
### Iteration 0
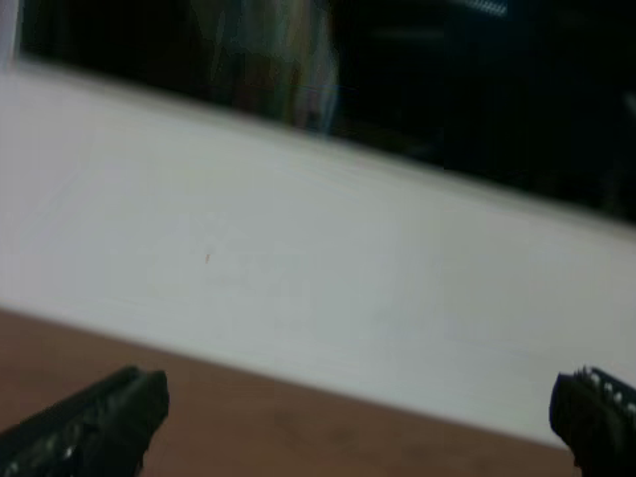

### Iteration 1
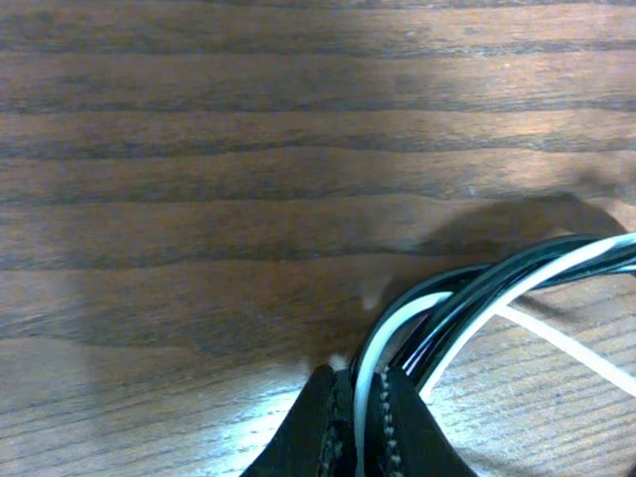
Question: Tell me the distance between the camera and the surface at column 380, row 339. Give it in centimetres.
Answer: around 10.0 cm

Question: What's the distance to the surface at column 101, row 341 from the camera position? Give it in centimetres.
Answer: around 10.2 cm

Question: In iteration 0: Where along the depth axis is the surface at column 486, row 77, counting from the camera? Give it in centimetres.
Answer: around 62.0 cm

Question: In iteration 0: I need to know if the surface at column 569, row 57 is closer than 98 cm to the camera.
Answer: yep

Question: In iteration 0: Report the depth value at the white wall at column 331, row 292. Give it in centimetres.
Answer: around 65.1 cm

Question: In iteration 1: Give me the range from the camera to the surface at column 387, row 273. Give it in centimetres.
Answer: around 10.9 cm

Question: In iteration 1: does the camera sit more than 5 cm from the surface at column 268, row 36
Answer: yep

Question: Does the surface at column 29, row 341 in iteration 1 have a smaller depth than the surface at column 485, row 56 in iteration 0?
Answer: yep

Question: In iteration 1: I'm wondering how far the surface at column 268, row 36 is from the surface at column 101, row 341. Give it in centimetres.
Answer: around 7.9 cm

